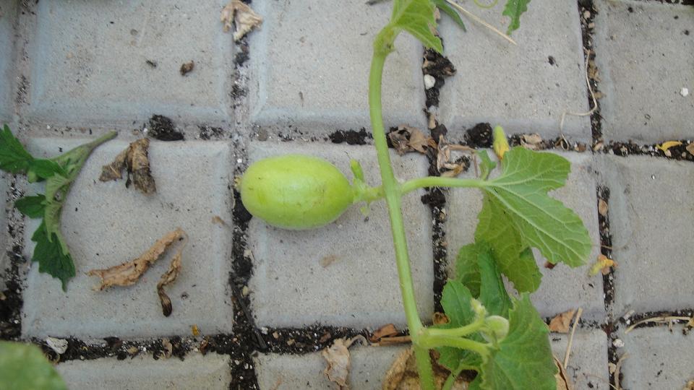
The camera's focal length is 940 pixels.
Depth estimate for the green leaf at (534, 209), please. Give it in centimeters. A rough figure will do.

It's roughly 46 cm from the lens.

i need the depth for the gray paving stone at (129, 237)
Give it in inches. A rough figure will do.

It's roughly 19 in from the lens.

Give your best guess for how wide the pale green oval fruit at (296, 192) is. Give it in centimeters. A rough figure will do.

Roughly 4 cm.

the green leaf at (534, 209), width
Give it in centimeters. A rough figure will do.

I'd put it at 6 cm.

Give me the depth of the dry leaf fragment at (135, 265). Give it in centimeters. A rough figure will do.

I'd estimate 49 cm.

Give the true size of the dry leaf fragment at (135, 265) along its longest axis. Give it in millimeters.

55 mm or so.

